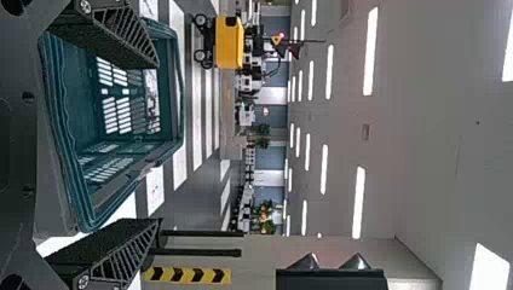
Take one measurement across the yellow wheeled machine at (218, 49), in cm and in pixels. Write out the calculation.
True size ≈ 71.1 cm
Edges: (218, 17), (218, 67)
Size in pixels = 67 − 17 = 50 px
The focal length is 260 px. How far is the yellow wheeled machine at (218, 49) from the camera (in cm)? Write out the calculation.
Distance from the camera = focal length × true size ÷ size in pixels = 260 × 71.1 ÷ 50 = 369.7 cm
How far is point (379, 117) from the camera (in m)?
3.648
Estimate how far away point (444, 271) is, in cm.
229.3
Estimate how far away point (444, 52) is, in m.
2.364
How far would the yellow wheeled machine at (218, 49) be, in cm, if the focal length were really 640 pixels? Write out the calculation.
Distance from the camera = focal length × true size ÷ size in pixels = 640 × 71.1 ÷ 50 = 910.1 cm
